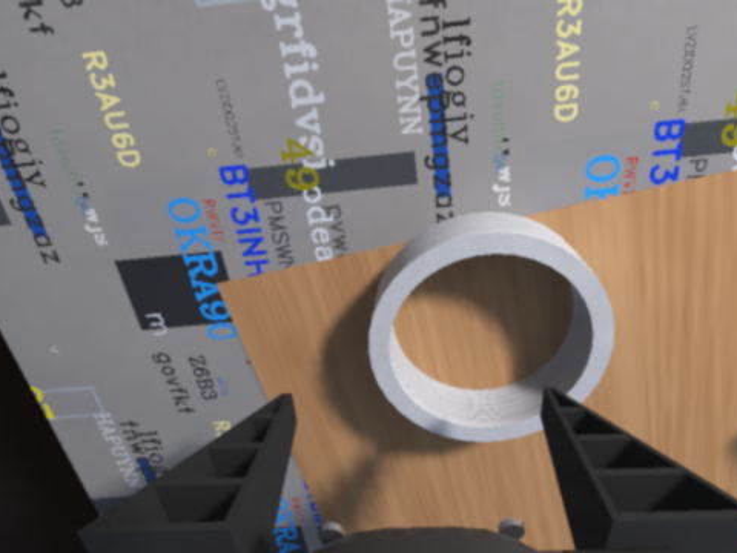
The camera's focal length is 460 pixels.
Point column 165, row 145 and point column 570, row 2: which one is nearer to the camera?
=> point column 570, row 2
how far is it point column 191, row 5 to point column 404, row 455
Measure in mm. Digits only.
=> 203
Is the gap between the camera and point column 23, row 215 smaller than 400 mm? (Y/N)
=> Y.
